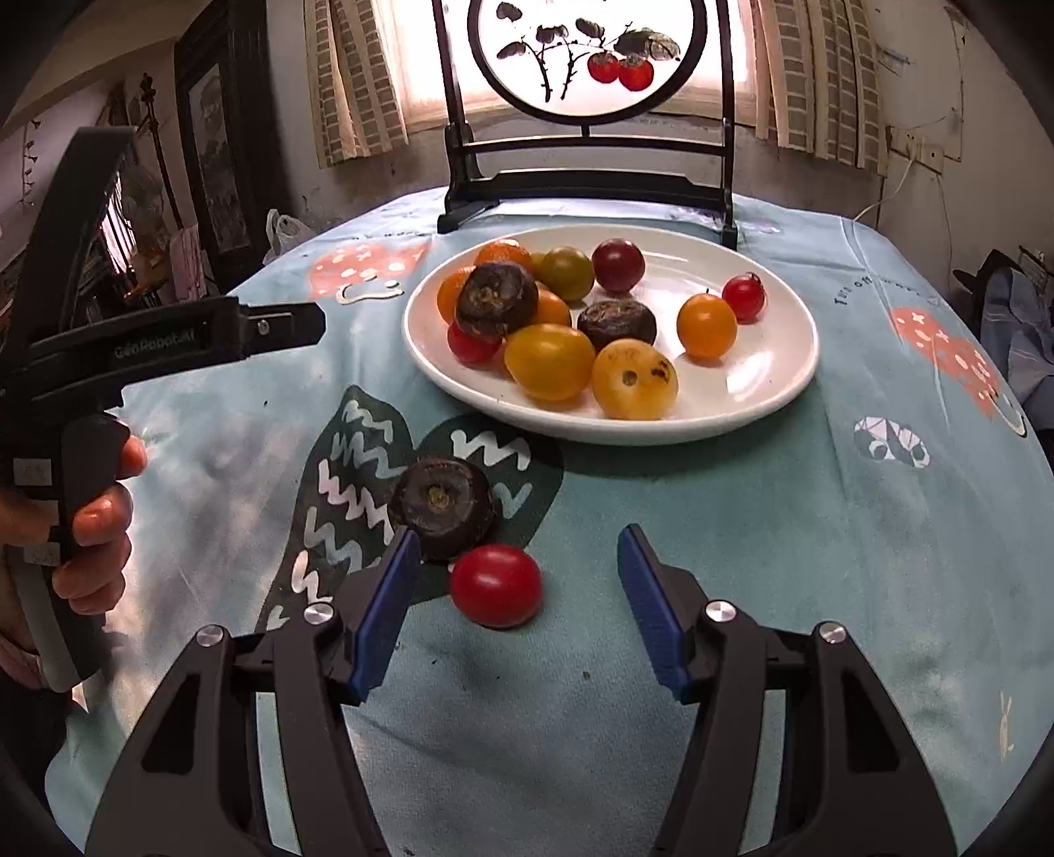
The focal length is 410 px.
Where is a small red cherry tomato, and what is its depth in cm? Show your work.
Location: (470, 349)
Edge pixels: (446, 337), (492, 356)
Apparent span = sqrt((492 - 446)**2 + (356 - 337)**2) = 50 px
Real span ~ 2.8 cm
Depth = focal length * real span / apparent span = 410 * 2.8 / 50 = 23.0 cm
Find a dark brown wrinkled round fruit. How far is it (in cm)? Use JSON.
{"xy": [499, 296], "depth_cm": 18.4}
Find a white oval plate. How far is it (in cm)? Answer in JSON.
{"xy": [770, 364], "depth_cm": 20.1}
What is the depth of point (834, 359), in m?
0.193
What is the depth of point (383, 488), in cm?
17.4
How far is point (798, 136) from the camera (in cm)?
51.1
